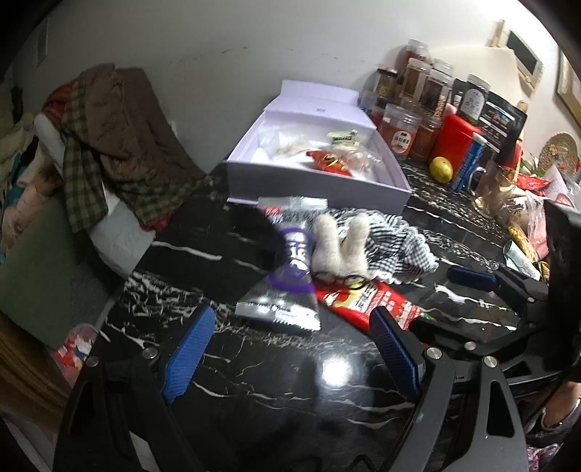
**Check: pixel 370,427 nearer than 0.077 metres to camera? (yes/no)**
no

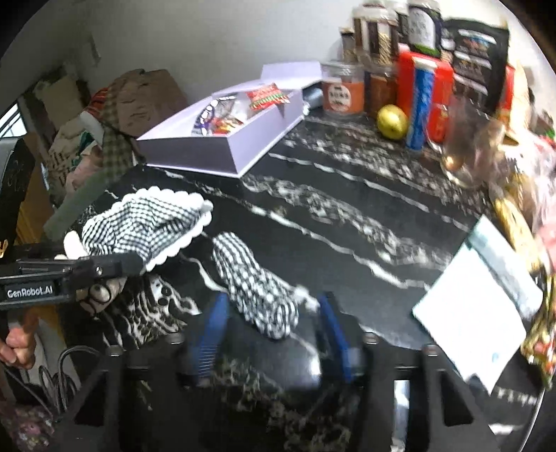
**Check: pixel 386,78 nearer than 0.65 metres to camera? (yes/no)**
yes

